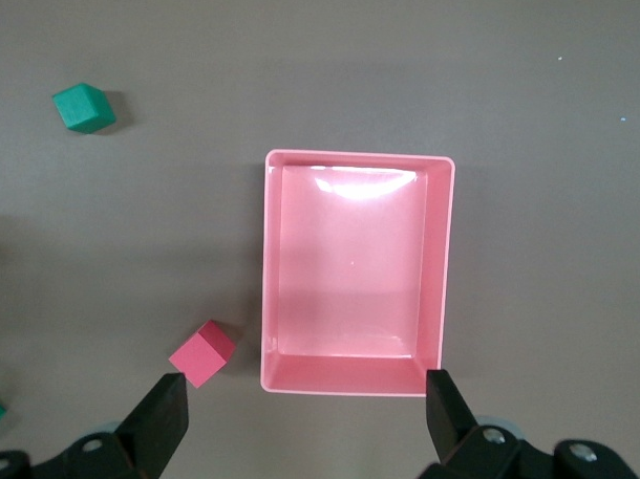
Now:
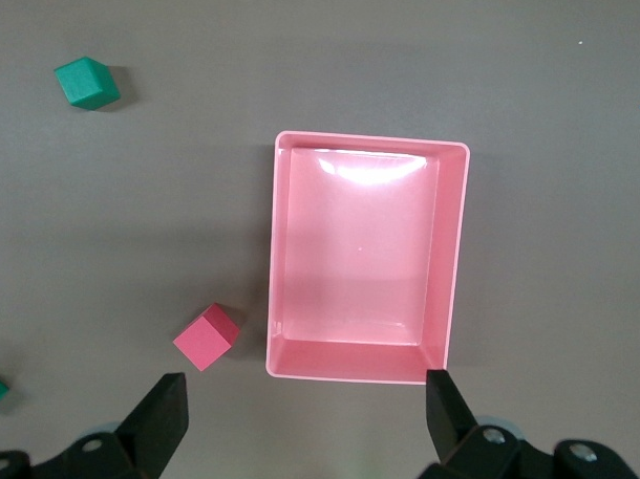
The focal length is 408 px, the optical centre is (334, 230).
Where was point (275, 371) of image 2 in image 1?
[270, 386]
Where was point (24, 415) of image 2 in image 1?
[20, 437]
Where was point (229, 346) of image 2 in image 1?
[224, 362]
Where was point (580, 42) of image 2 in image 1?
[560, 58]
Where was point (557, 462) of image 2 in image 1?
on the gripper
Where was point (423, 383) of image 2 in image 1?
[418, 392]
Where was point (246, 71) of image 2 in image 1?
[237, 93]
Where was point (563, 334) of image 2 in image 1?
[557, 344]
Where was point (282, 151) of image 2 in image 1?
[273, 169]
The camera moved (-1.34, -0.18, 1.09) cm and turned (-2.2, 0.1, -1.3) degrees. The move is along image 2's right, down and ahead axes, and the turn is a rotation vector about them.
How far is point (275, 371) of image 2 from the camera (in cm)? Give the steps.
In image 1: (270, 386)
Lens distortion: small
Without the rotation = (270, 386) rotated by (2.2, -0.1, 1.3) degrees = (267, 367)
Shift in x = 267 − 275 = -8 px, too small to triangulate
Depth ≈ 54.3 cm
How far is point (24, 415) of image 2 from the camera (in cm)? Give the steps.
In image 1: (20, 437)
Lens distortion: small
Without the rotation = (20, 437) rotated by (2.2, -0.1, 1.3) degrees = (20, 411)
Shift in x = 20 − 24 = -4 px, too small to triangulate
Depth ≈ 65.2 cm
